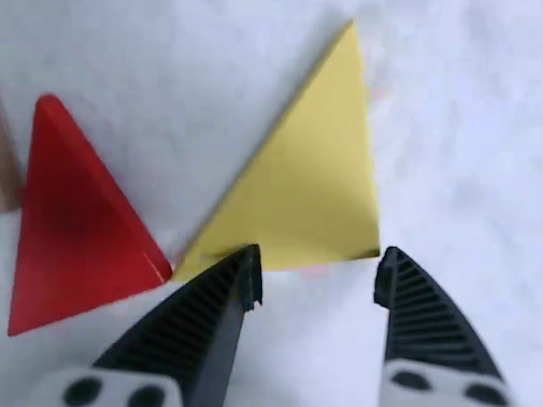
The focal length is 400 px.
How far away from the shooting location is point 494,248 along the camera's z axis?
0.137 meters

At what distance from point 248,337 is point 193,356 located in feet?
0.248

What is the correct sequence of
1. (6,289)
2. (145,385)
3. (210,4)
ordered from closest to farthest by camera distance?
1. (145,385)
2. (210,4)
3. (6,289)

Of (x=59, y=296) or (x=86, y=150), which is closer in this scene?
(x=86, y=150)

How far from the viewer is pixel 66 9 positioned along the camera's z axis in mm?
106

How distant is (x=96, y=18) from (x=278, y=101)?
0.176 feet

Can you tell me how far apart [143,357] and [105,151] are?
0.067 m

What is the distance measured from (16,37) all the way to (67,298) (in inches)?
3.45

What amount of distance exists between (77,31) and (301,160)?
72mm

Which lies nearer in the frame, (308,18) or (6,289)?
(308,18)

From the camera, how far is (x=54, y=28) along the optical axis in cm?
10.8

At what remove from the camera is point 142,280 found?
142 millimetres

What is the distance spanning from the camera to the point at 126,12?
0.106m

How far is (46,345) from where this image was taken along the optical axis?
16.7 cm

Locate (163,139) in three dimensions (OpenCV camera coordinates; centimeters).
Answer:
(-3.3, -2.0, 12.3)

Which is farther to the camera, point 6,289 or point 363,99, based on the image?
point 6,289

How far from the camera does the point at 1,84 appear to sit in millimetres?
115

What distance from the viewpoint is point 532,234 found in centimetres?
13.4

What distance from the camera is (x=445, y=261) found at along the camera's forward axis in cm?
14.0

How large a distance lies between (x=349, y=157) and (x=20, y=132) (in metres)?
0.101

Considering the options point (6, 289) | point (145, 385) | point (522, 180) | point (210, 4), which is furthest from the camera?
point (6, 289)

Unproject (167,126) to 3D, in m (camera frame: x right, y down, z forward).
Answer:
(-0.031, -0.023, 0.121)

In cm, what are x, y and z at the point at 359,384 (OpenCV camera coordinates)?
(3.6, 7.5, 17.1)
